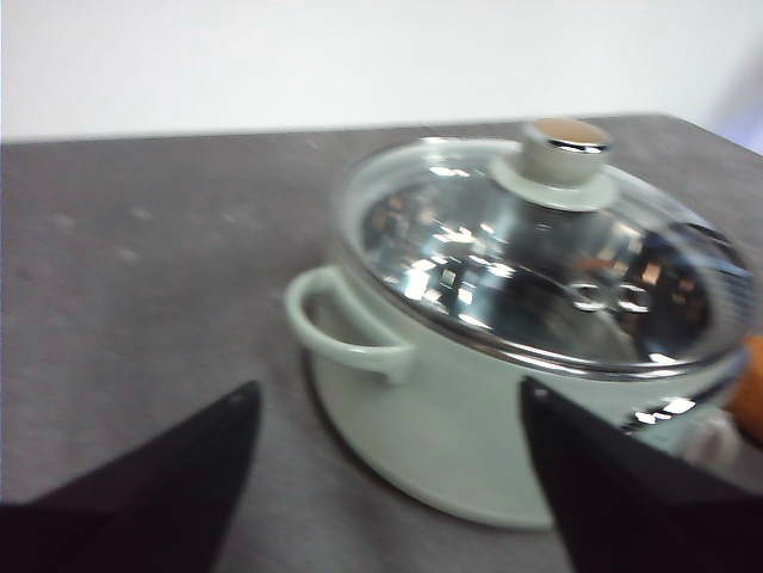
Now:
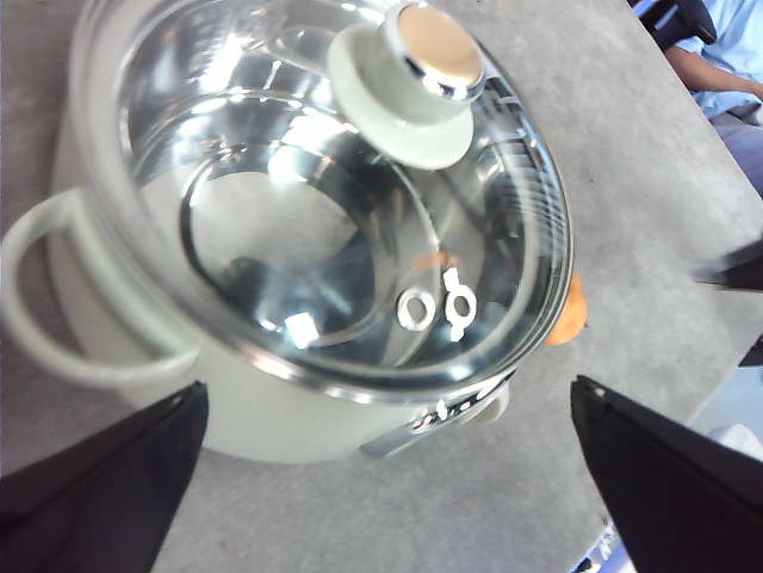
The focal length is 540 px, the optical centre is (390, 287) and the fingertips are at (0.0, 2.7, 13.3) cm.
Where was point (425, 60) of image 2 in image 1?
[559, 138]
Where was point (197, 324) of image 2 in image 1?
[414, 313]
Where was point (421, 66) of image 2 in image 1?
[558, 141]
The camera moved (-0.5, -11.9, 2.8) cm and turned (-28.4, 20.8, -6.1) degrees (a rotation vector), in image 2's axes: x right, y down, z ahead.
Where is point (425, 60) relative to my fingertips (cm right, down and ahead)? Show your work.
Match in image 1: (559, 138)
Lens distortion: small
Corrected for the turn = (559, 138) rotated by (28.4, -20.8, 6.1) degrees = (409, -194)
Disparity in y = -194 - 60 = -254 px
Pixels from centre = -194 - 287 = -481 px
Depth = (focal length * move down - pixels from centre * move ahead) / disparity = (540 * (-11.9) - (-481) * 2.8) / (-254) = (-6426 - (-1346.8)) / (-254) = -5079.2 / (-254) = 20.0 cm
Right of the camera = (x - centre x) * depth / focal length = (425 - 390) * 20.0 / 540 = 1.3 cm
Down from the camera = (y - centre y) * depth / focal length = (60 - 287) * 20.0 / 540 = -8.4 cm
Offset = (right, down, depth) - fingertips = (1.3, -8.4, 20.0) - (0.0, 2.7, 13.3) = (1.3, -11.1, 6.7) cm
Between the fingers? no
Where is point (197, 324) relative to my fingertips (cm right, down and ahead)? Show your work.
Match in image 1: (414, 313)
Lens distortion: small
Corrected for the turn = (414, 313) rotated by (28.4, -20.8, 6.1) degrees = (212, 9)
Disparity in y = 9 - 324 = -315 px
Pixels from centre = 9 - 287 = -278 px
Depth = (focal length * move down - pixels from centre * move ahead) / disparity = (540 * (-11.9) - (-278) * 2.8) / (-315) = (-6426 - (-778.4)) / (-315) = -5647.6 / (-315) = 17.9 cm
Right of the camera = (x - centre x) * depth / focal length = (197 - 390) * 17.9 / 540 = -6.4 cm
Down from the camera = (y - centre y) * depth / focal length = (324 - 287) * 17.9 / 540 = 1.2 cm
Offset = (right, down, depth) - fingertips = (-6.4, 1.2, 17.9) - (0.0, 2.7, 13.3) = (-6.4, -1.5, 4.6) cm
Between the fingers? no
